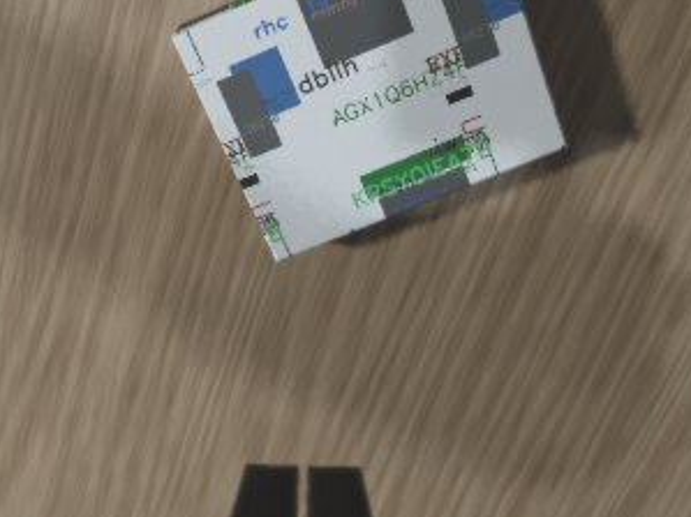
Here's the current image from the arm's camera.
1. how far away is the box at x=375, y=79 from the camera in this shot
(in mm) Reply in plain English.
Looking through the camera, the box at x=375, y=79 is about 270 millimetres away.
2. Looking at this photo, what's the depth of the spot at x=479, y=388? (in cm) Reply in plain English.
The spot at x=479, y=388 appears at a camera distance of 33.4 centimetres.
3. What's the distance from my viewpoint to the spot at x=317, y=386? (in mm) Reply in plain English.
From the viewpoint of this photo, the spot at x=317, y=386 is 330 millimetres away.
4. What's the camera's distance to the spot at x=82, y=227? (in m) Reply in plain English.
From the viewpoint of this photo, the spot at x=82, y=227 is 0.306 metres away.
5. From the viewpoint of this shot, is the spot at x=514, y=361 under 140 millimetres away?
no
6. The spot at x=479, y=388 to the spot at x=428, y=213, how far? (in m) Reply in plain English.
The distance of the spot at x=479, y=388 from the spot at x=428, y=213 is about 0.066 metres.
